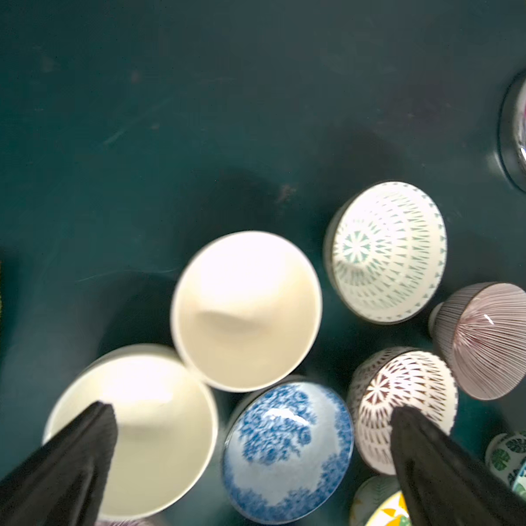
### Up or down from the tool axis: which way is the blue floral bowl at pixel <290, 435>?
down

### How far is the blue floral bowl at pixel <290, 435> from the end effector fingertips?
21.8 cm

